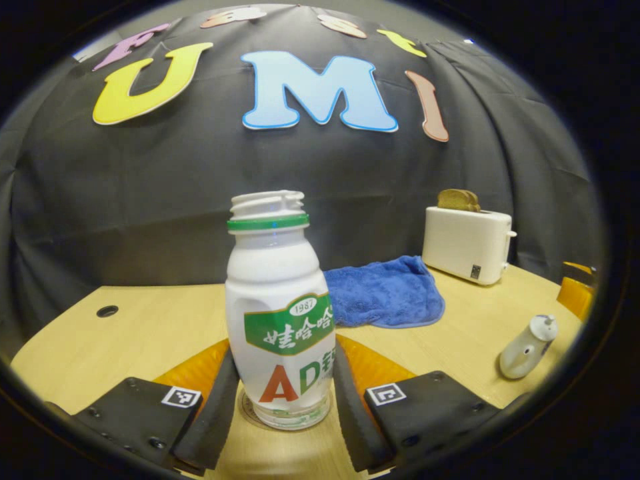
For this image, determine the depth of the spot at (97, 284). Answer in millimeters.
333 mm

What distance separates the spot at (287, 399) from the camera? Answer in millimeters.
88 mm

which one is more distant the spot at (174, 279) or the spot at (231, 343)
the spot at (174, 279)

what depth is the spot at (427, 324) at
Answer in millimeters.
281 mm

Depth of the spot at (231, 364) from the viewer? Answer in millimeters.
91 mm

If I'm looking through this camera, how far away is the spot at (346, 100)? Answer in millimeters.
422 mm

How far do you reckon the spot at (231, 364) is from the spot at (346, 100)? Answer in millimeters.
588 mm

